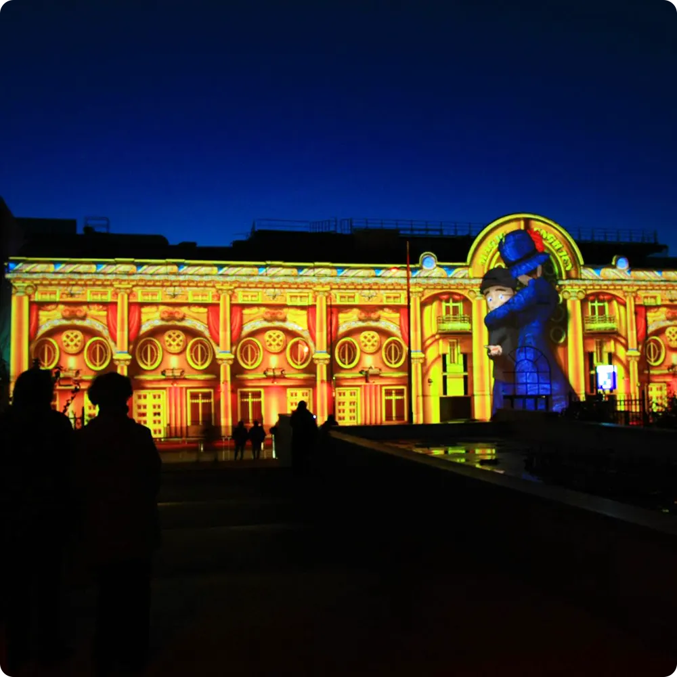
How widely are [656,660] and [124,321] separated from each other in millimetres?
36038

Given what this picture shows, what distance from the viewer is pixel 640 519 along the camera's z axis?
16.9 feet

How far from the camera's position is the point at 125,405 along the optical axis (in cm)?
488

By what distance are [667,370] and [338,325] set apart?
20278mm

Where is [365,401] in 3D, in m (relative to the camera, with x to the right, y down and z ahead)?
(1.51, 3.46, 41.41)

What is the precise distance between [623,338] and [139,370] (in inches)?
1076

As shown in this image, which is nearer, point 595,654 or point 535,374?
point 595,654

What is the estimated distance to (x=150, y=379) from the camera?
38.8 m

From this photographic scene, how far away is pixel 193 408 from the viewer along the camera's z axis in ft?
130

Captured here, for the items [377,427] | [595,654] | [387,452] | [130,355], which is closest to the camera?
[595,654]

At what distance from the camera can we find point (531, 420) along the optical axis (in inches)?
902

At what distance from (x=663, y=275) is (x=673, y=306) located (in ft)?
6.55

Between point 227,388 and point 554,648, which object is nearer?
point 554,648

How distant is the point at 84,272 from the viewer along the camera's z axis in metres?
37.9

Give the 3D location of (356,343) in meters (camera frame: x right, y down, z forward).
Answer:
(0.99, 0.28, 41.34)

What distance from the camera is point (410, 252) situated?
46.9m

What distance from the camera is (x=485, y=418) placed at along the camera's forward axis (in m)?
41.2

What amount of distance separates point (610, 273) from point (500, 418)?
1933cm

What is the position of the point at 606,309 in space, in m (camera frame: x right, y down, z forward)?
(15.81, -1.73, 44.12)

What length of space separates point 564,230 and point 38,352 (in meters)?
29.3

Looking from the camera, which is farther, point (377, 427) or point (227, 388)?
point (227, 388)

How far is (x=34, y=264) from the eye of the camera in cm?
3741

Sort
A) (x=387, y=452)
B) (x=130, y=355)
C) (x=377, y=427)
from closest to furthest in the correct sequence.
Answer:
(x=387, y=452)
(x=377, y=427)
(x=130, y=355)
